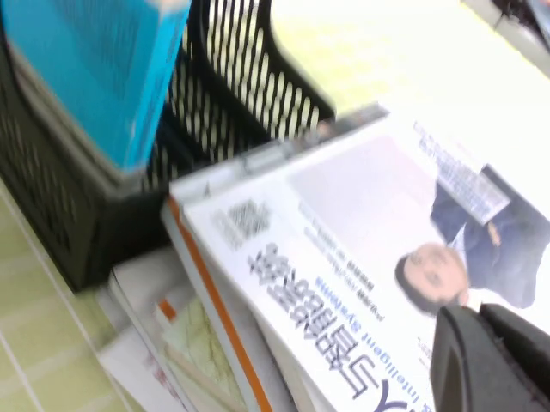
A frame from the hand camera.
**What's the depth of the book at pixel (378,249) in this frame? Answer in a sentence.**
The book at pixel (378,249) lies at roughly 35.3 centimetres from the camera.

**Work out which of the spot at (358,18) and the spot at (182,93) is closer to the camera. Answer in a sentence.**
In the comparison between the spot at (358,18) and the spot at (182,93), the closer to the camera is the spot at (182,93).

**Along the viewing direction, how far away is the spot at (5,251)? Tell me briefly.**
The depth of the spot at (5,251) is 41.1 centimetres.

**Taking depth into account, what's the distance between the book at pixel (378,249) and the spot at (120,189)? Answer in a sentence.**
The real-world distance between the book at pixel (378,249) and the spot at (120,189) is approximately 17.4 centimetres.

**What depth would a depth sensor at the camera report for the spot at (334,39)? Answer in a sentence.**
The distance between the lens and the spot at (334,39) is 79.9 centimetres.

**What distance is the spot at (213,166) from the camera at? Tell me briefly.**
The spot at (213,166) is at a depth of 38.4 centimetres.

